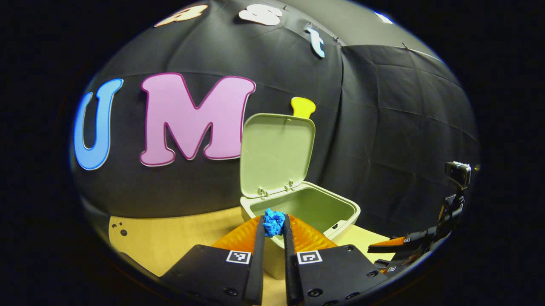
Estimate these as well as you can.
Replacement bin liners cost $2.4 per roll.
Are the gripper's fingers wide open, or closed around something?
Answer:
Closed around something
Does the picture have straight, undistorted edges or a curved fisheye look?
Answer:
A curved fisheye look
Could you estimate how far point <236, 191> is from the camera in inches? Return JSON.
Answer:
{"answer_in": 21.2}
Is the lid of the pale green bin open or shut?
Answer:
Open
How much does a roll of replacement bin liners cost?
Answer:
$2.4 per roll
